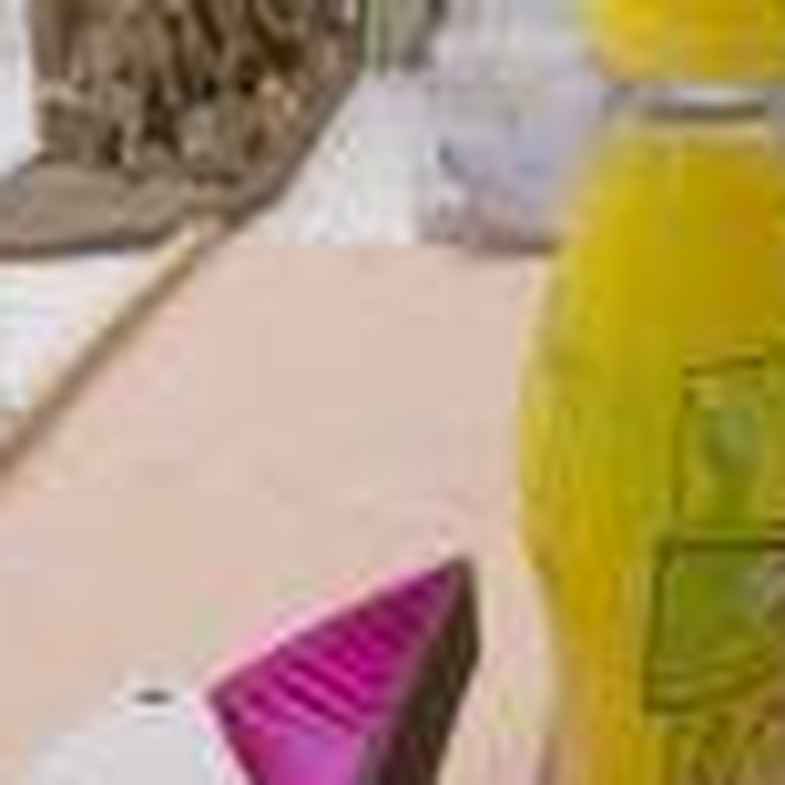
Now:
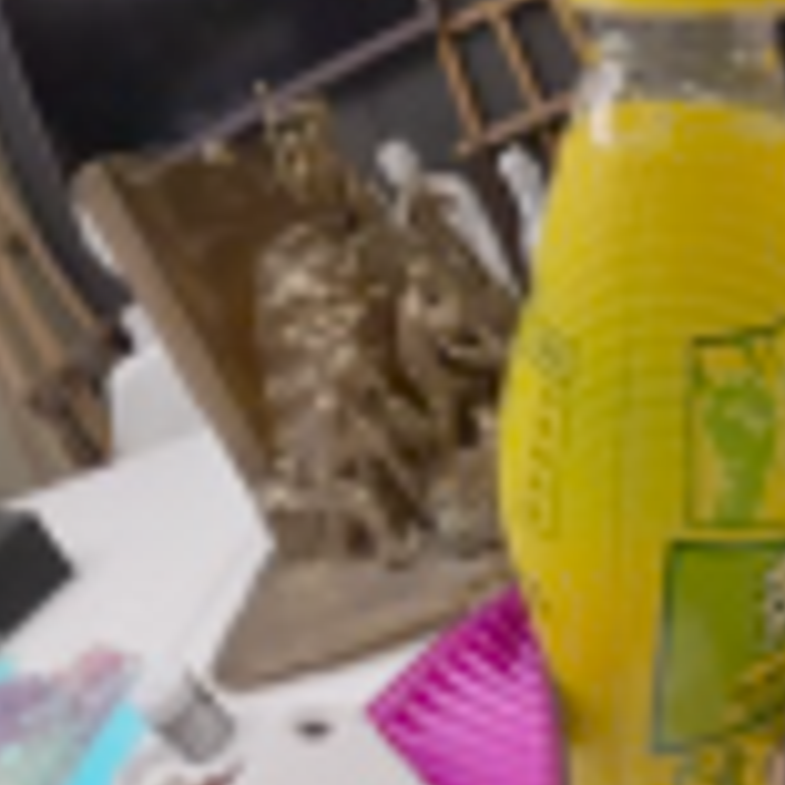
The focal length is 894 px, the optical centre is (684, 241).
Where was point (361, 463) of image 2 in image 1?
[139, 70]
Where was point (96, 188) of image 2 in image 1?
out of view
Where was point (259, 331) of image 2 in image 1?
out of view
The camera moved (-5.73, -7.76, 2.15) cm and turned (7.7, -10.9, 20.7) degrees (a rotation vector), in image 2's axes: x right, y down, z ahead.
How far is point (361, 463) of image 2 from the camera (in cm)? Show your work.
Match in image 1: (139, 70)
Lens distortion: too large to triangulate
Depth by eye ≈ 60.1 cm
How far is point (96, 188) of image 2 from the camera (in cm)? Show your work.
Match in image 1: out of view, so can't triangulate
Depth by eye ≈ 58.3 cm
